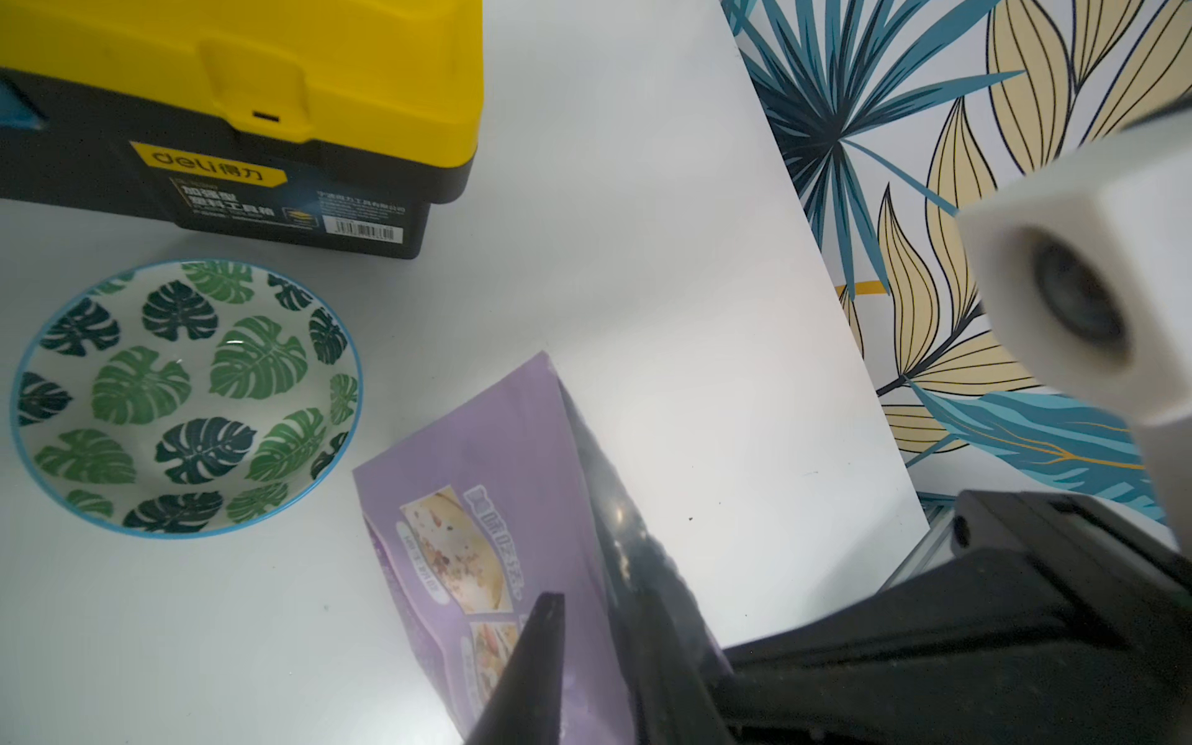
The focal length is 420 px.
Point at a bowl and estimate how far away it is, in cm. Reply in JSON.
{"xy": [188, 389], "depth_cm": 22.4}
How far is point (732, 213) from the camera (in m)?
0.473
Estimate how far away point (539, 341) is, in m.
0.333
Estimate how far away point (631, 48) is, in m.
0.458
